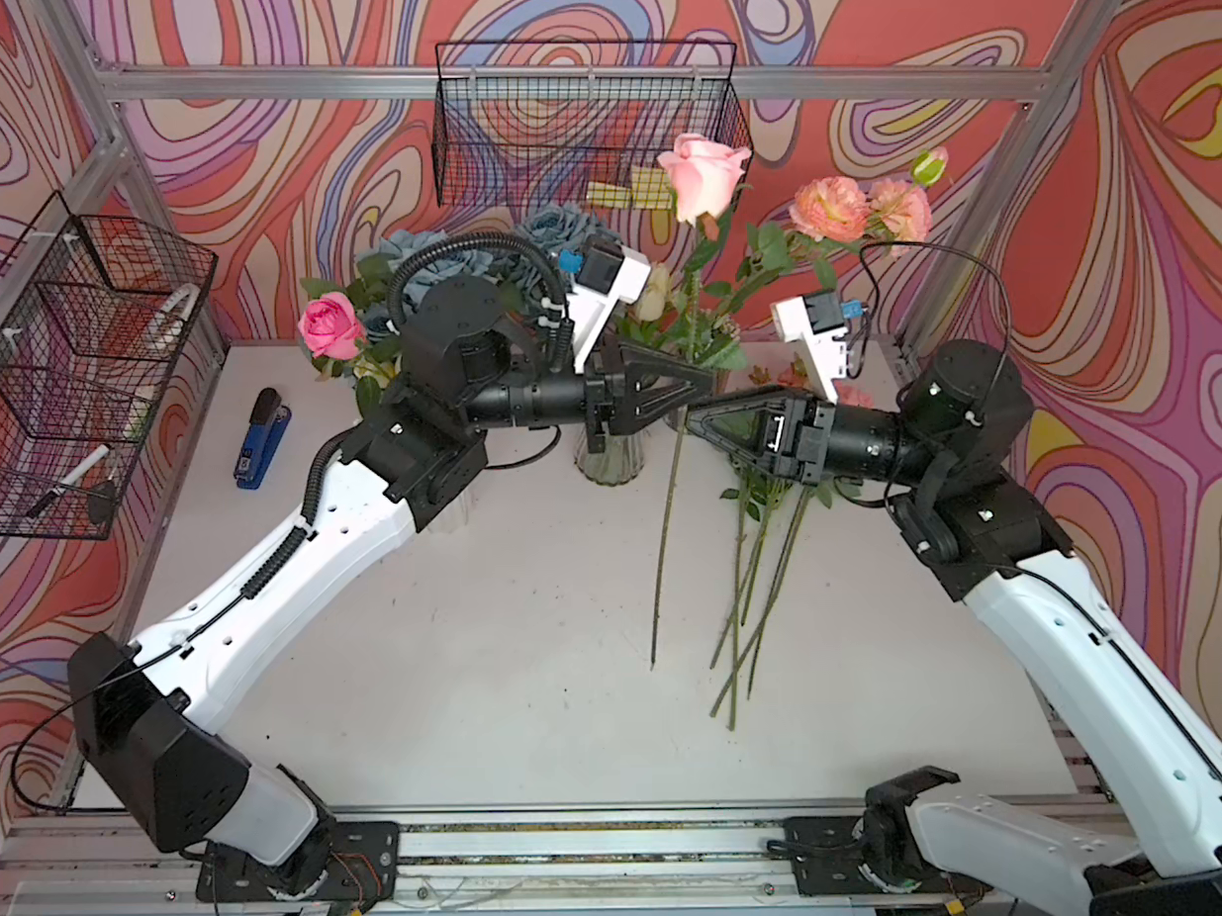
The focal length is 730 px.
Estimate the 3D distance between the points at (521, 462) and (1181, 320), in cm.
70.3
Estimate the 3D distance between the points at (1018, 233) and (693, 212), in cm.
79.7
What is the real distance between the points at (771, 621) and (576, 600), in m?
0.248
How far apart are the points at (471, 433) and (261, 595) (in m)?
0.174
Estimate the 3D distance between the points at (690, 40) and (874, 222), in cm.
37.5
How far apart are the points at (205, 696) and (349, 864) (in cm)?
44.4
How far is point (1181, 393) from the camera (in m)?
0.747
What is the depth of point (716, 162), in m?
0.462
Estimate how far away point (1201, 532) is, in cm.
72.7
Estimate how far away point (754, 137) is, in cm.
100.2
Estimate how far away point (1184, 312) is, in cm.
74.0
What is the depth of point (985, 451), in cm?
49.9
